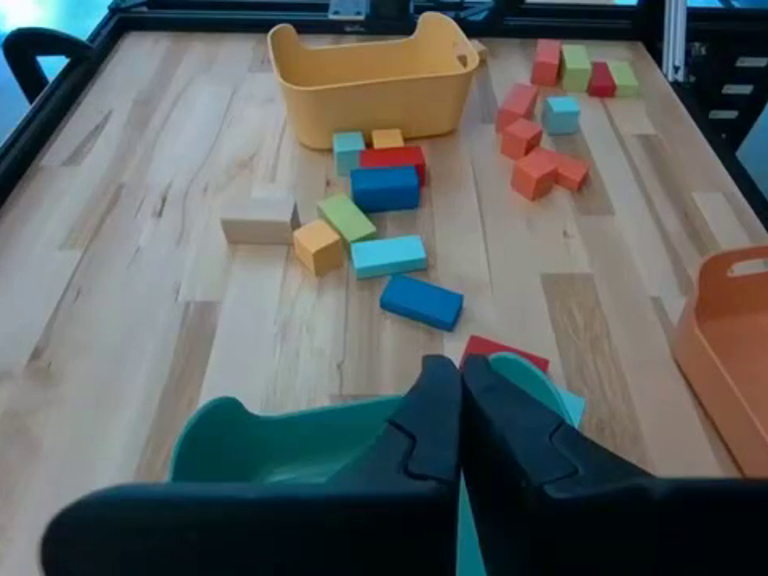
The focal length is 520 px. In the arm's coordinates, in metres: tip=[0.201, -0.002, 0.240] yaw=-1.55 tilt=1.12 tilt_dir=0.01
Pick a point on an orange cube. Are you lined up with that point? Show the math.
Orange cube: pixel (535, 173)
Where the gripper would land if lowered straight down: below the image
Gap right in the image ≈ 0.111 m
Gap up in the image ≈ 0.357 m
Image right, in the arm's axes = (cos(yaw), sin(yaw)) = (cos(-1.55), sin(-1.55)) = (0.021, -1.000)
Image up, in the arm's axes = (-sin(yaw), cos(yaw)) = (1.000, 0.021)
Move = gap right × image right + gap up × image up = 0.111 × (0.021, -1.000) + 0.357 × (1.000, 0.021) = (0.359, -0.104) m
New position = tip + move = (0.201, -0.002) + (0.359, -0.104) = (0.560, -0.106) m
Distance to move = √(0.359² + (-0.104)²) = 0.374 m
Lined up (within 0.02 m)? 0.374 ≥ 0.02, so no
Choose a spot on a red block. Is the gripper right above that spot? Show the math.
Red block: pixel (375, 157)
Where the gripper would land if lowered straight down: below the image
Gap right in the image ≈ -0.039 m
Gap up in the image ≈ 0.375 m
Image right, in the arm's axes = (cos(yaw), sin(yaw)) = (cos(-1.55), sin(-1.55)) = (0.021, -1.000)
Image up, in the arm's axes = (-sin(yaw), cos(yaw)) = (1.000, 0.021)
Move = gap right × image right + gap up × image up = -0.039 × (0.021, -1.000) + 0.375 × (1.000, 0.021) = (0.374, 0.047) m
New position = tip + move = (0.201, -0.002) + (0.374, 0.047) = (0.575, 0.045) m
Distance to move = √(0.374² + 0.047²) = 0.377 m
Lined up (within 0.02 m)? 0.377 ≥ 0.02, so no
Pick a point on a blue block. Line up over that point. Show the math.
Blue block: pixel (413, 298)
Where the gripper would land if lowered straight down: below the image
Gap right in the image ≈ -0.004 m
Gap up in the image ≈ 0.217 m
Image right, in the arm's axes = (cos(yaw), sin(yaw)) = (cos(-1.55), sin(-1.55)) = (0.021, -1.000)
Image up, in the arm's axes = (-sin(yaw), cos(yaw)) = (1.000, 0.021)
Move = gap right × image right + gap up × image up = -0.004 × (0.021, -1.000) + 0.217 × (1.000, 0.021) = (0.217, 0.009) m
New position = tip + move = (0.201, -0.002) + (0.217, 0.009) = (0.418, 0.007) m
Distance to move = √(0.217² + 0.009²) = 0.217 m
Lined up to begin with (within 0.02 m)? 0.217 ≥ 0.02, so no
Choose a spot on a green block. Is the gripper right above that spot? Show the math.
Green block: pixel (343, 215)
Where the gripper would land if lowered straight down: below the image
Gap right in the image ≈ -0.066 m
Gap up in the image ≈ 0.309 m
Image right, in the arm's axes = (cos(yaw), sin(yaw)) = (cos(-1.55), sin(-1.55)) = (0.021, -1.000)
Image up, in the arm's axes = (-sin(yaw), cos(yaw)) = (1.000, 0.021)
Move = gap right × image right + gap up × image up = -0.066 × (0.021, -1.000) + 0.309 × (1.000, 0.021) = (0.308, 0.072) m
New position = tip + move = (0.201, -0.002) + (0.308, 0.072) = (0.509, 0.070) m
Distance to move = √(0.308² + 0.072²) = 0.316 m
Lined up (within 0.02 m)? 0.316 ≥ 0.02, so no
